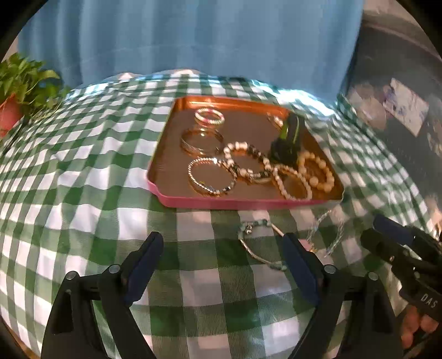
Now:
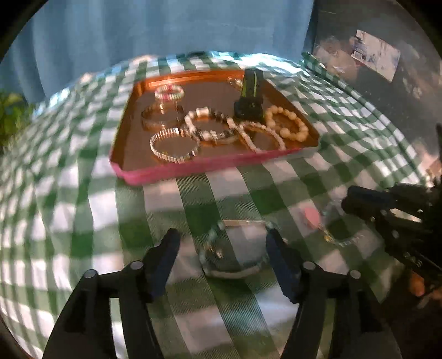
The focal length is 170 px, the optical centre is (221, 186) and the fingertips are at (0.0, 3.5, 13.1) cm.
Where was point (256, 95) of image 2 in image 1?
[295, 142]
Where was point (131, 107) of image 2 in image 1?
[171, 122]
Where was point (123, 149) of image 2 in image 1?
[159, 165]
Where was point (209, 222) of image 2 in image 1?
[235, 259]
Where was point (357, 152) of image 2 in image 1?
[373, 206]
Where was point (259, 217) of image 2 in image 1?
[279, 261]
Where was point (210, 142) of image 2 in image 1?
[245, 179]
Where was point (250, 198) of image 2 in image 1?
[274, 242]
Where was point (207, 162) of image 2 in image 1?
[241, 200]
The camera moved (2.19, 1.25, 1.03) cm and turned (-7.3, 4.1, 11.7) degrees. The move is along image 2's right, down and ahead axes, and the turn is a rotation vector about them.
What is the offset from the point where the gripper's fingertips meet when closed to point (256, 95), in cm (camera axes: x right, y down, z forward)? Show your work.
Same point in image 1: (295, 142)
Lens distortion: too large to triangulate
Depth ≈ 18.0 cm
Right of the camera ≈ 4.2 cm
Down from the camera ≈ -10.9 cm
From the fingertips = (right, down, depth) - fingertips = (4.2, -10.9, 18.0) - (0.0, 3.5, 13.1) = (4.2, -14.4, 4.9) cm
Between the fingers? no
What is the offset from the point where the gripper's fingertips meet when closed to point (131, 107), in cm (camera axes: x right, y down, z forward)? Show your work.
Same point in image 1: (171, 122)
Lens distortion: too large to triangulate
Depth ≈ 21.3 cm
Right of the camera ≈ -13.7 cm
Down from the camera ≈ -12.1 cm
From the fingertips = (right, down, depth) - fingertips = (-13.7, -12.1, 21.3) - (0.0, 3.5, 13.1) = (-13.7, -15.6, 8.2) cm
Between the fingers? no
